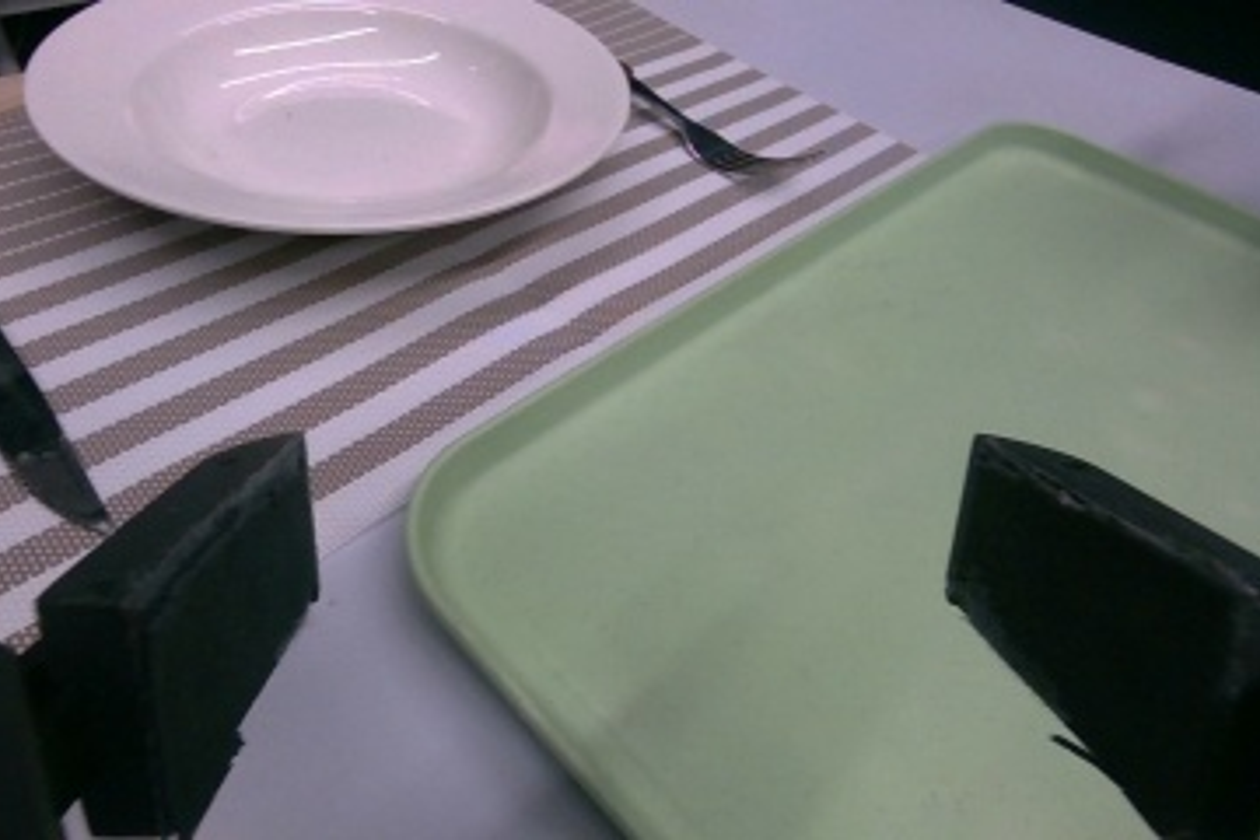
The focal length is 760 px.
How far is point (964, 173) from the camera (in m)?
0.341
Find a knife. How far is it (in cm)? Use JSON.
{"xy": [19, 414], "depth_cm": 20.0}
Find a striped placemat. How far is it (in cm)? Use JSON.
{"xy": [208, 337], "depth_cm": 22.8}
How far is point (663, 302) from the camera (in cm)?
26.1
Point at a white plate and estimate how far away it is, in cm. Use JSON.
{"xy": [306, 113], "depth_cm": 30.6}
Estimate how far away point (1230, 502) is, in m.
0.222
